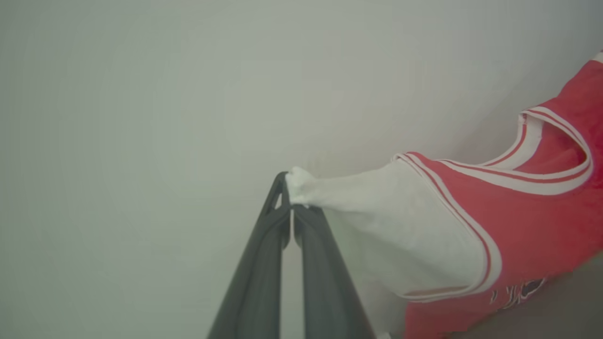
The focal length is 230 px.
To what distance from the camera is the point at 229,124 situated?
0.30 meters

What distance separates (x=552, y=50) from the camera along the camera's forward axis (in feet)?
0.95

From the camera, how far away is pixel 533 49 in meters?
0.30

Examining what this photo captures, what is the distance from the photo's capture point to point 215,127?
300 millimetres

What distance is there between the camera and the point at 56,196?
262 millimetres
